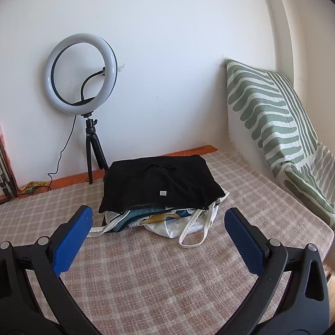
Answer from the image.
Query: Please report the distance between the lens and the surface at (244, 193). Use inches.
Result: Approx. 16.4 inches.
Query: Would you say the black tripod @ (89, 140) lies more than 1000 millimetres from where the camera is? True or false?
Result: False.
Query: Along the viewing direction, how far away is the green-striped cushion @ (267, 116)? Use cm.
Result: Approx. 49.6 centimetres.
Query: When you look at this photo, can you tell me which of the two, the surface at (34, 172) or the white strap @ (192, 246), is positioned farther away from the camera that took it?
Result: The surface at (34, 172).
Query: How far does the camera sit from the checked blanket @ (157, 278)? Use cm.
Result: Approx. 22.4 centimetres.
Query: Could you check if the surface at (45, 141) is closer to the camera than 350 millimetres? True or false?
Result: False.
